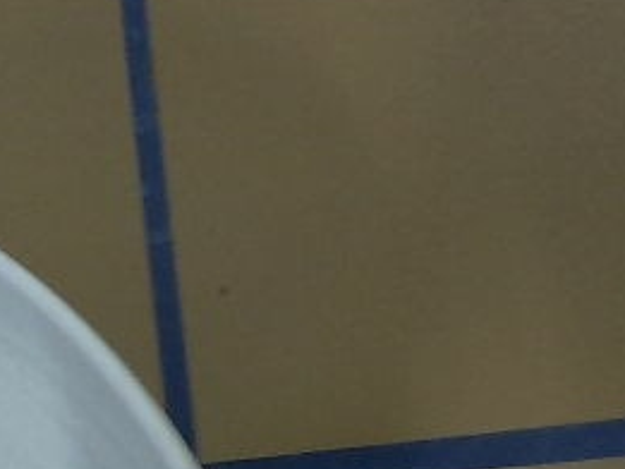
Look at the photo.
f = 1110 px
Query: How far would I have to move to get from the surface at (283, 352) to the surface at (53, 17) in a straight line? [m] A rough figure will do. Answer in a sentence.
Result: The distance is about 0.14 metres.
Query: How far would I have to move to get from the surface at (166, 388) to the surface at (295, 273) in a straight line? [m] A rough figure will do. Answer in a sentence.
Result: The distance is about 0.06 metres.
Query: How far would I have to move to get from the surface at (472, 111) to the surface at (336, 266) in a straight line? [m] A rough figure will do. Answer in a sentence.
Result: The distance is about 0.06 metres.
Query: What's the depth to the surface at (295, 273)? [m] A rough figure will do. Tell me briefly.
Result: 0.33 metres from the camera.
Query: How far is the surface at (472, 111) from me, looking through this camera? [m] A rough figure will do. Tell me briefly.
Result: 0.31 metres from the camera.
Query: How far from the camera would you say the surface at (53, 17) is? [m] A rough figure will do. Tell me briefly.
Result: Around 0.37 metres.
Query: Range to the surface at (336, 266)? [m] A rough figure will do. Tell me briefly.
Result: Around 0.32 metres.
